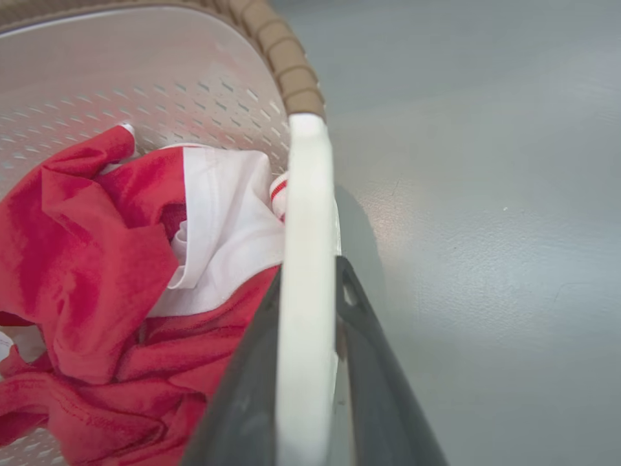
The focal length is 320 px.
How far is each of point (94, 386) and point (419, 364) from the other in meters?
0.191

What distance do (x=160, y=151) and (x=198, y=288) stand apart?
83 mm

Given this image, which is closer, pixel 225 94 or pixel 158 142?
pixel 225 94

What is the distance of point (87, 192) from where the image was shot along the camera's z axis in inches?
7.07

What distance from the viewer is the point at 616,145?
0.192m

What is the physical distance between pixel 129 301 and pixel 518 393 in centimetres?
23.1

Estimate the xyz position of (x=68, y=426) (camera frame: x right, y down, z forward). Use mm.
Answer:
(-125, 100, 158)

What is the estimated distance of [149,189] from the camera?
0.191 meters

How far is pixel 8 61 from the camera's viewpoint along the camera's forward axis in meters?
0.157

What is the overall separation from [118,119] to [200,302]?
0.388 feet

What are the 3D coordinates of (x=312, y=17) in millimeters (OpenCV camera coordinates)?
(2, -174, 268)

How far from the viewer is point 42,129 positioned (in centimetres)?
20.0

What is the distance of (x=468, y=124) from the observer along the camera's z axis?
0.727 ft

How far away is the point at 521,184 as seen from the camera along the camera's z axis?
0.673 feet

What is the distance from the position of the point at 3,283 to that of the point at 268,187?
163 mm

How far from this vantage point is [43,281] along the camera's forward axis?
0.624ft

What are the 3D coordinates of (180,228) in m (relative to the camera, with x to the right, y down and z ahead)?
(-0.074, -0.003, 0.186)

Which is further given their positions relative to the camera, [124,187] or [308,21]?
[308,21]

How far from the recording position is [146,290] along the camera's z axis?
0.553ft
